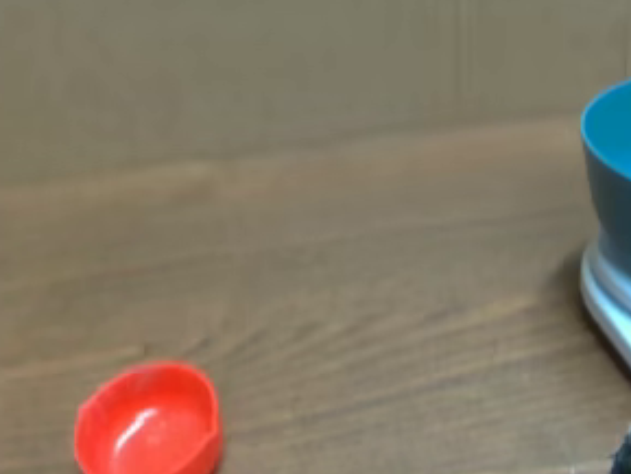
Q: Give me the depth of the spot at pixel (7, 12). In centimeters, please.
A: About 53.9 centimeters.
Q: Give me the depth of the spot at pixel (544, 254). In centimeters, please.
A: About 44.1 centimeters.
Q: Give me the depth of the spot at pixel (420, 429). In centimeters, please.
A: About 33.2 centimeters.
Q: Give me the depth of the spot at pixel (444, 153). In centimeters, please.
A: About 57.6 centimeters.
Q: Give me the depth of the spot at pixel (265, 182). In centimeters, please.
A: About 56.7 centimeters.
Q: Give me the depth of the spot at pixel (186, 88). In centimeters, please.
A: About 58.5 centimeters.
